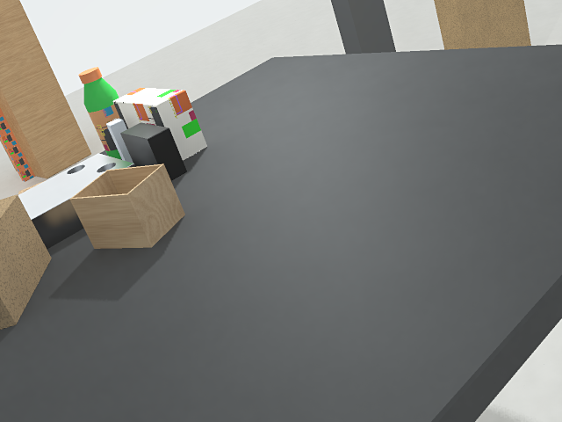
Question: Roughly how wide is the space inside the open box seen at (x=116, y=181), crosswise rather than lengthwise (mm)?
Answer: 60

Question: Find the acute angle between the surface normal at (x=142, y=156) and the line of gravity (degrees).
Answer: 90

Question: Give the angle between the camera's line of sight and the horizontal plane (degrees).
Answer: 25

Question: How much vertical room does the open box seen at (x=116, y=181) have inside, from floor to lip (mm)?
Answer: 60

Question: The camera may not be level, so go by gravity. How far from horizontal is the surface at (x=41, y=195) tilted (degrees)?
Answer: 0

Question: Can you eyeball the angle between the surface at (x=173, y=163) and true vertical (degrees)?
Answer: 0

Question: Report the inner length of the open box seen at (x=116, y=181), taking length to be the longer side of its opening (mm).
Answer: 78

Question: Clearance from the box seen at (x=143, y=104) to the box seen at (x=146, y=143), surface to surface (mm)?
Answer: 11

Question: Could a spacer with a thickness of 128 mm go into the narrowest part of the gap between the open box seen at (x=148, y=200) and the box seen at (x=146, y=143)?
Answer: nope

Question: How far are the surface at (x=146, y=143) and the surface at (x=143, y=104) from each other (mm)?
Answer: 86

